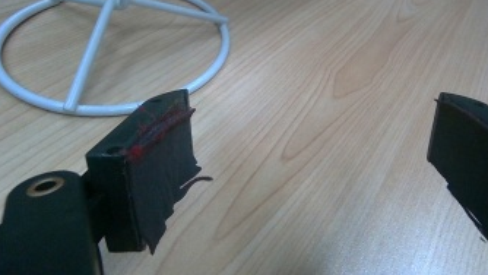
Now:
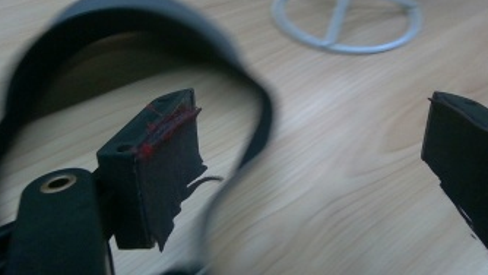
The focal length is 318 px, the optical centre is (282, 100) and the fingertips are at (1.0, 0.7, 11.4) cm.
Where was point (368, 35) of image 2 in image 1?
[155, 75]
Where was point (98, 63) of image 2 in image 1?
out of view
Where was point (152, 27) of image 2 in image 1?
out of view
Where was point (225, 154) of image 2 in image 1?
out of view
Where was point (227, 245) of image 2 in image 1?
out of view
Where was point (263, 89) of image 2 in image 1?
out of view
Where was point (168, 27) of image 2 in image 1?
out of view
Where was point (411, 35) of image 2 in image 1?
[213, 71]
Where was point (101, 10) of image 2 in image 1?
out of view
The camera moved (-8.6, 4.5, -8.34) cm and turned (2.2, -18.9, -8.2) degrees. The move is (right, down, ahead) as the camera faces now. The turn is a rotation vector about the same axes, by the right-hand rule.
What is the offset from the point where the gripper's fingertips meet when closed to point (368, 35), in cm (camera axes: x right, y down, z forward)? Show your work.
In image 1: (155, 75)
Lens distortion: small
With the camera's turn undone = (155, 75) rotated by (-2.2, 18.9, 8.2) degrees = (269, 79)
Parallax in x = 269 − 368 = -99 px
Pixels from centre = 269 − 282 = -13 px
Depth = (focal length × move right − pixels from centre × move ahead) / parallax = (318 × (-8.6) − (-13) × (-8.34)) / (-99) = (-2734.8 − 108.42) / (-99) = -2843.22 / (-99) = 28.7 cm
Right of the camera ≈ 7.9 cm
Down from the camera ≈ -5.8 cm
From the fingertips = (right, down, depth) − fingertips = (7.9, -5.8, 28.7) − (1.0, 0.7, 11.4) = (6.9, -6.5, 17.3) cm
Between the fingers? no
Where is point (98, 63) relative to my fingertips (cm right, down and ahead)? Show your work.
In image 1: out of view, so can't triangulate
Estimated depth ≈ 24.9 cm
Right of the camera = (x − centre x) × depth / focal length = (98 − 282) × 24.9 / 318 = -14.4 cm
Down from the camera = (y − centre y) × depth / focal length = (63 − 100) × 24.9 / 318 = -2.9 cm
From the fingertips = (right, down, depth) − fingertips = (-14.4, -2.9, 24.9) − (1.0, 0.7, 11.4) = (-15.4, -3.6, 13.5) cm
Between the fingers? no
